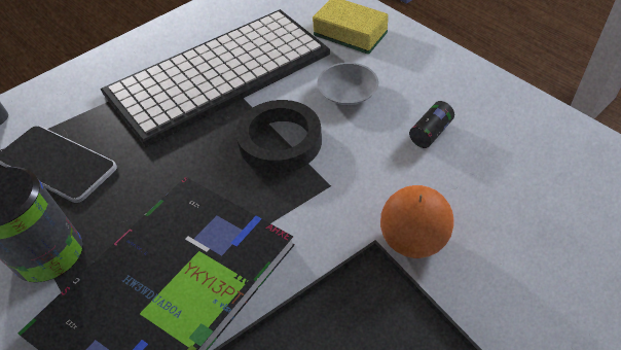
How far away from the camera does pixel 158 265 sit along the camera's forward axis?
58.2cm

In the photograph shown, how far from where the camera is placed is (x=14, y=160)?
709 mm

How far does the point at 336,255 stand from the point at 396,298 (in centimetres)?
8.4

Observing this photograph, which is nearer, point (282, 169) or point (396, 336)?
point (396, 336)

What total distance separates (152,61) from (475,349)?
2.027 feet

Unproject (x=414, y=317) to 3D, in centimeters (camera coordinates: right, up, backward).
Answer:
(10.7, -14.7, -53.5)

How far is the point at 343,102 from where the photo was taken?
724mm

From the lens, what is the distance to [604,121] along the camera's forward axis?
177.7 cm

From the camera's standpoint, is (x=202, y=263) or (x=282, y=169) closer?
(x=202, y=263)

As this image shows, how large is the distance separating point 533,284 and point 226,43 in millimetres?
551

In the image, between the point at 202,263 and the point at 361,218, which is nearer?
the point at 202,263

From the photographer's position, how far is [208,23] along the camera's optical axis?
891mm

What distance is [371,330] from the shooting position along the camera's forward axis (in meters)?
0.530

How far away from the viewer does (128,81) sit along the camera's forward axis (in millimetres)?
781

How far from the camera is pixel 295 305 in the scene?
55.5cm

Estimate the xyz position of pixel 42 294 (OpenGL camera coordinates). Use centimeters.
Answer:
(-28.2, -12.8, -59.0)

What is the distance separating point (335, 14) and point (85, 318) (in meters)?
0.544
